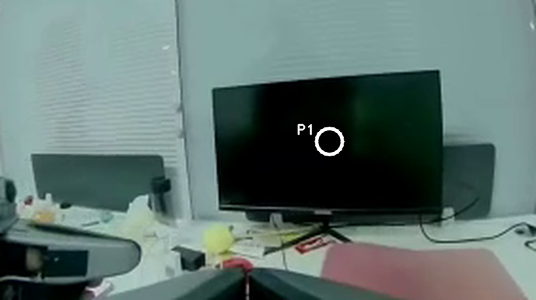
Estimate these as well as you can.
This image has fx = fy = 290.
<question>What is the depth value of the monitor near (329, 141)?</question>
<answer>Around 72.7 centimetres.</answer>
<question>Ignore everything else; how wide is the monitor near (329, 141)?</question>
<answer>Around 37.9 centimetres, I'd say.</answer>
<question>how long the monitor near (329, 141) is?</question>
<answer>My estimate is 60.3 centimetres.</answer>
